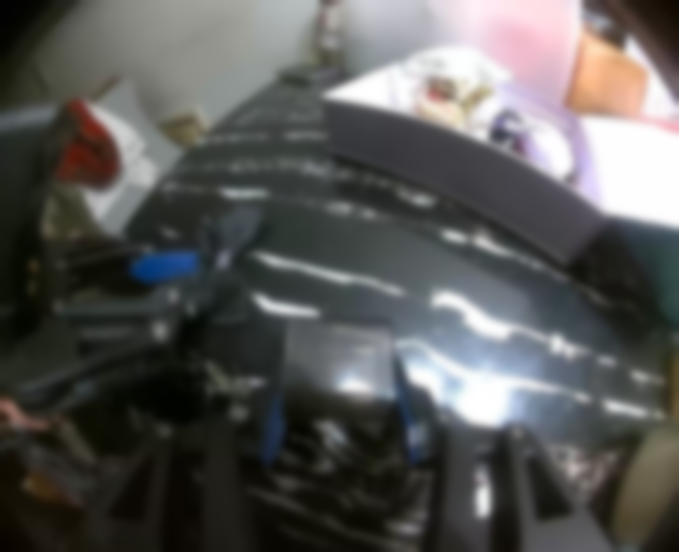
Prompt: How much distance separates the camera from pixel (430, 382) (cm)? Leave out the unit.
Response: 12.2

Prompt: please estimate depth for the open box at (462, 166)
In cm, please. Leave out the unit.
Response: 14.5

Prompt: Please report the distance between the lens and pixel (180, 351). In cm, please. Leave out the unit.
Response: 14.7

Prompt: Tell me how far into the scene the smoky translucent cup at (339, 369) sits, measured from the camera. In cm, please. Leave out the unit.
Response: 9.9

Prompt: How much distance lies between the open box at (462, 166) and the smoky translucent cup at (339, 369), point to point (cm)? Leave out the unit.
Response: 14.9

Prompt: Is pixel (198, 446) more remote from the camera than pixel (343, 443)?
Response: nope

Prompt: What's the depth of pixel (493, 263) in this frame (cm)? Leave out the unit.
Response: 14.7

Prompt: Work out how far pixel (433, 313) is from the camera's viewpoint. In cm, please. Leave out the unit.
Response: 13.9

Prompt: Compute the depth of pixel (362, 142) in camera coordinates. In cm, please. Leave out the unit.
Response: 18.4

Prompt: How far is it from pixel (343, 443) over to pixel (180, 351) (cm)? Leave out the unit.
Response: 11.7

